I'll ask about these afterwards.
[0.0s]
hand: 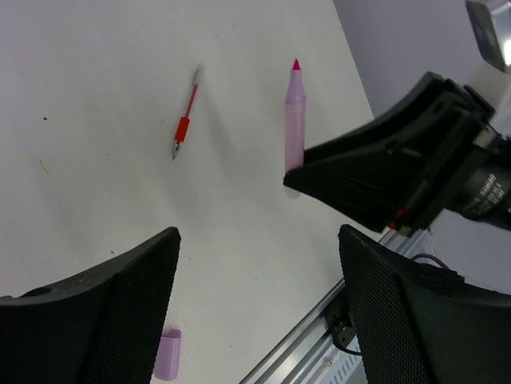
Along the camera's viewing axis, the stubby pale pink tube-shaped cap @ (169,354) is 305 mm out.
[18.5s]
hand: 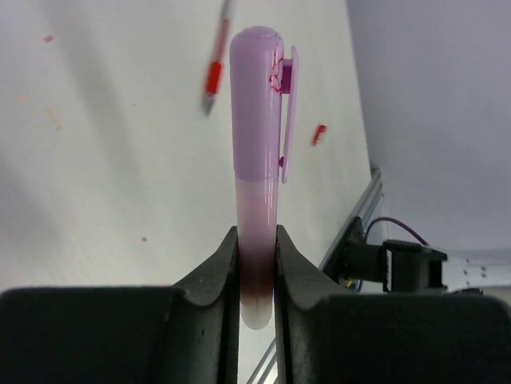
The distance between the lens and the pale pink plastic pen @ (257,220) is 102 mm.
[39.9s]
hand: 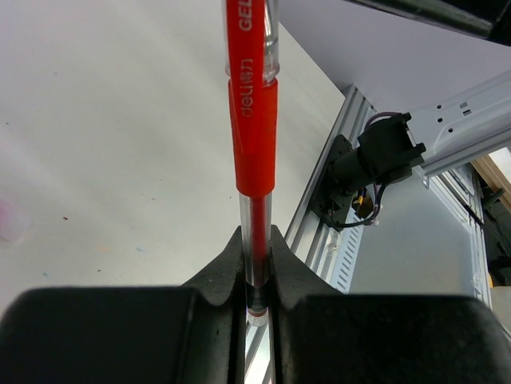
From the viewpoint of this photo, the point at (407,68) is 668 mm away.
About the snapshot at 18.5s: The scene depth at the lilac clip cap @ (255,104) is 82 mm.
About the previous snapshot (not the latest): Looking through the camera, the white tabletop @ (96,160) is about 200 mm away.
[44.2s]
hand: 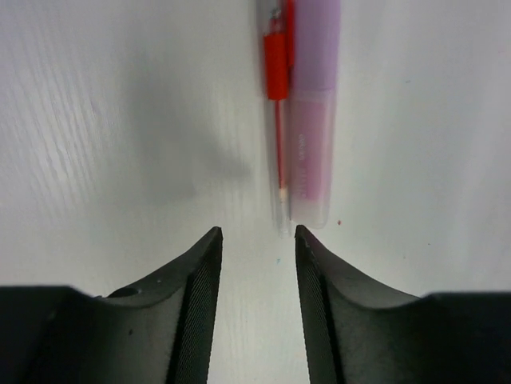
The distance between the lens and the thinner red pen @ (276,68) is 149 mm.
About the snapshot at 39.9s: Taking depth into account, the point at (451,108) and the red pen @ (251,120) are 416 mm apart.
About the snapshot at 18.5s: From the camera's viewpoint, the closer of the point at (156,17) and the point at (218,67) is the point at (156,17).
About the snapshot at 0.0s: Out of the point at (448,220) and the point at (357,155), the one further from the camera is the point at (448,220).
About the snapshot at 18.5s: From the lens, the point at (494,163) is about 640 mm away.
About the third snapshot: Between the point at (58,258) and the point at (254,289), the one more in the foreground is the point at (254,289).
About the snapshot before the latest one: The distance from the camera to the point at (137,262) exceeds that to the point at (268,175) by 214 mm.
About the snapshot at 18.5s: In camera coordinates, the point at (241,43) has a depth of 77 mm.
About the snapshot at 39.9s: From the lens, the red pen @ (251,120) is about 67 mm away.
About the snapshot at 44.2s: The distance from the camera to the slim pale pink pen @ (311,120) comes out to 162 mm.
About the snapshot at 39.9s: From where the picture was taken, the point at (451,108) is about 391 mm away.
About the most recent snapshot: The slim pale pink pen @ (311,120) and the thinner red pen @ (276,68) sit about 32 mm from each other.
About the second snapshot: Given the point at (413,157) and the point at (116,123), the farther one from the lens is the point at (413,157).
